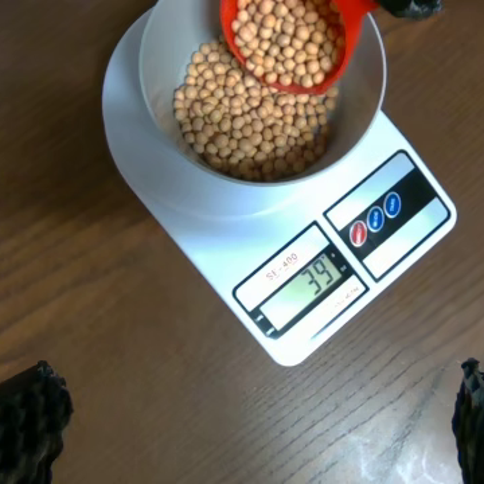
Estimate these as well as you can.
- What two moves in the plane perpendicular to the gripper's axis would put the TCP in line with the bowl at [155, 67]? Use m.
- Left by 0.055 m; up by 0.055 m
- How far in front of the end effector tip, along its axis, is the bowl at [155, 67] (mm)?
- 164 mm
